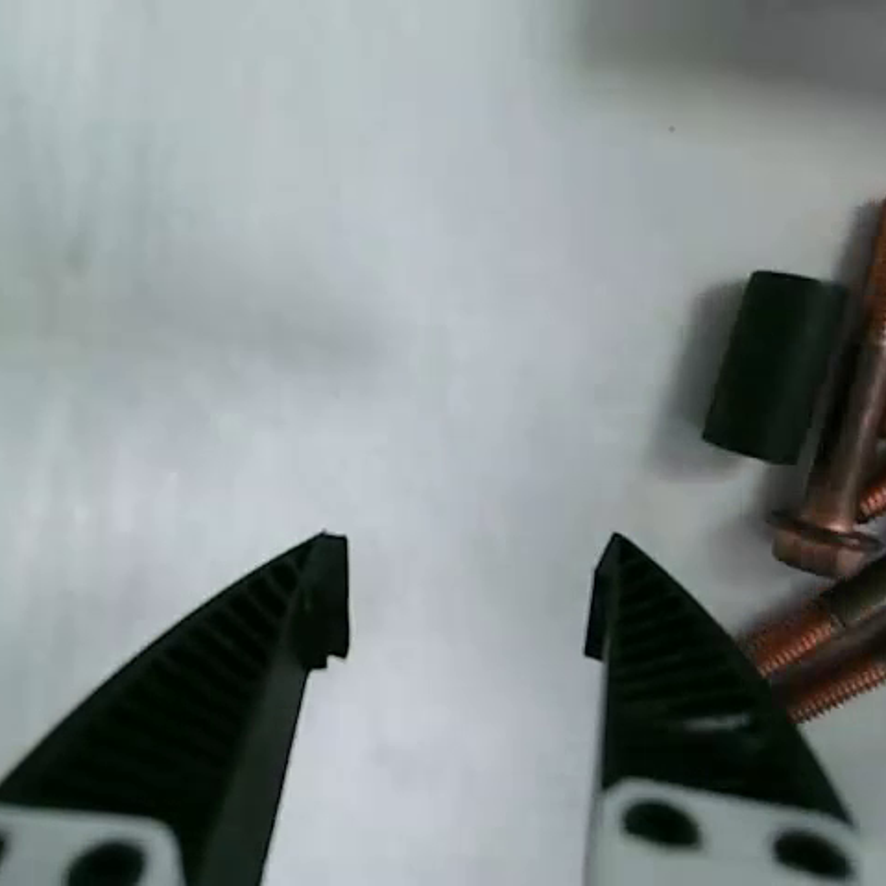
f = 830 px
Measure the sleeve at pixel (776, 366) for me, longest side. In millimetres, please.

35 millimetres

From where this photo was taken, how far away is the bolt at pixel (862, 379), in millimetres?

164 millimetres

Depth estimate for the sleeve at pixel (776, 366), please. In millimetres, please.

159 millimetres

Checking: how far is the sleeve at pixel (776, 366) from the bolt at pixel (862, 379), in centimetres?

2.0 centimetres

